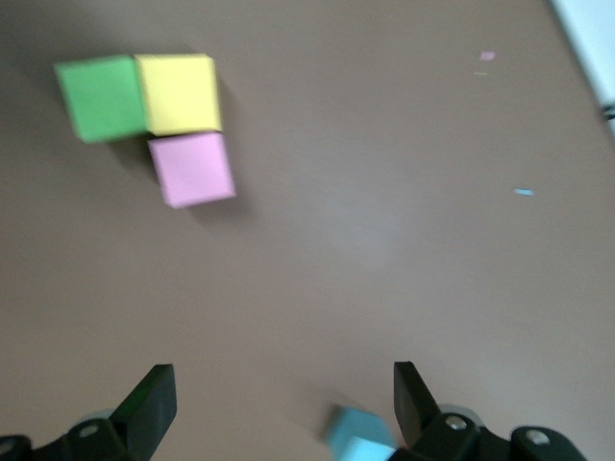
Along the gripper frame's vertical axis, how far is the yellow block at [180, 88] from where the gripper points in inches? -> up 6.6 inches
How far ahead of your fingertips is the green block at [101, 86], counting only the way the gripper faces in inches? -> 6.8 inches
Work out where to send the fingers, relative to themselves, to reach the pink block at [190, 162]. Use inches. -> left 3.8 inches; up 4.0 inches; forward 7.6 inches
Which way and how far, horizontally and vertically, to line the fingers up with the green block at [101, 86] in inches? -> left 6.5 inches; up 6.5 inches
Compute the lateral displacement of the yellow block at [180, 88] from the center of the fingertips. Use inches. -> left 4.0 inches
